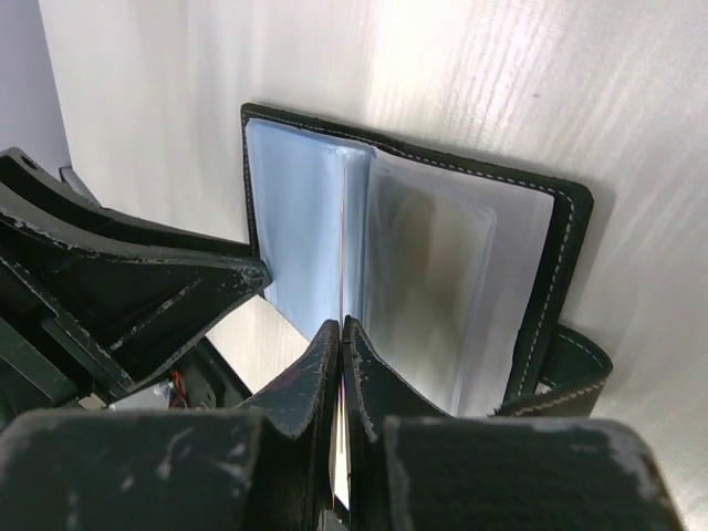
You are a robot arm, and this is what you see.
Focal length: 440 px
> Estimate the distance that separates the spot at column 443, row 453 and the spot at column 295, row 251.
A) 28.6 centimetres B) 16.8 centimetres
B
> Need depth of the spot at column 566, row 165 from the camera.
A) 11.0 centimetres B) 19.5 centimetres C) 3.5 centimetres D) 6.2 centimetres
A
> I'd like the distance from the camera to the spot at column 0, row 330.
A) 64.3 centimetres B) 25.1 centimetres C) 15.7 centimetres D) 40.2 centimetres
C
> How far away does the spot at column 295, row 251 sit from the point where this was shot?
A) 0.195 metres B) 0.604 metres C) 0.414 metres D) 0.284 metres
A
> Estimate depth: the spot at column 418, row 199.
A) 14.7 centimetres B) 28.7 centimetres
A
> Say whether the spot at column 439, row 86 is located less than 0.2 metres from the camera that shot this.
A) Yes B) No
A
